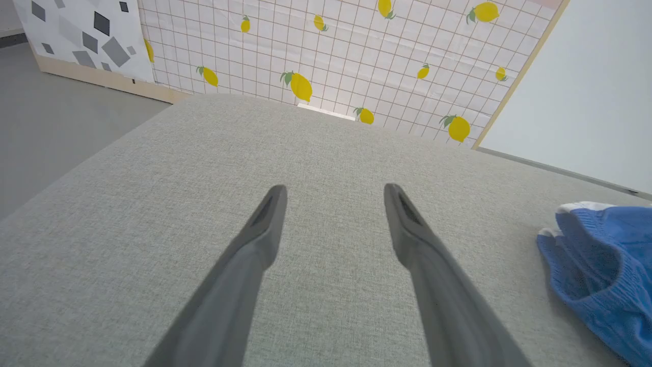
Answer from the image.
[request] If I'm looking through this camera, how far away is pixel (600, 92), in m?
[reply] Approx. 0.899 metres
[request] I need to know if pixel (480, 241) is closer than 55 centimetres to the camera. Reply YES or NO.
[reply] YES
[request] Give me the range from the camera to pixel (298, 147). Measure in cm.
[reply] Approx. 31.0 centimetres
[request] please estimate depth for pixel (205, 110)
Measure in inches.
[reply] Approx. 14.1 inches
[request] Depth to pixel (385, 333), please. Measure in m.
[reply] Approx. 0.162 metres
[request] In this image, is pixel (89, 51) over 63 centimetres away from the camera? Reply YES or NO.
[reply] YES
